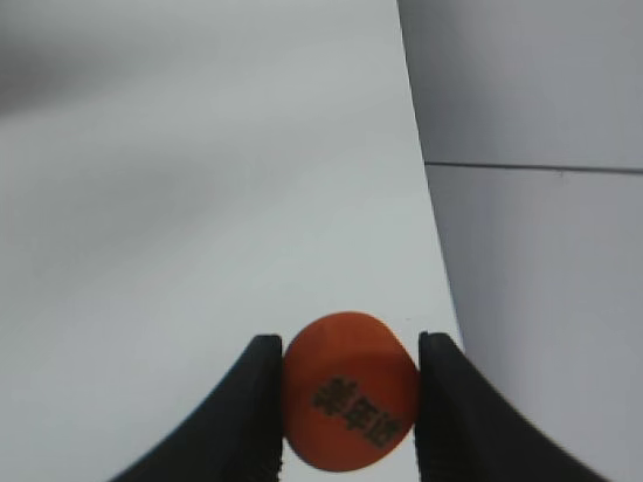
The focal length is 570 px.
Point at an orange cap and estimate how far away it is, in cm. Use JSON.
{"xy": [350, 392], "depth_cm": 9.4}
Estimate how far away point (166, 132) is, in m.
0.41
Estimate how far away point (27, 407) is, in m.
0.38
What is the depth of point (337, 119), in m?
0.49
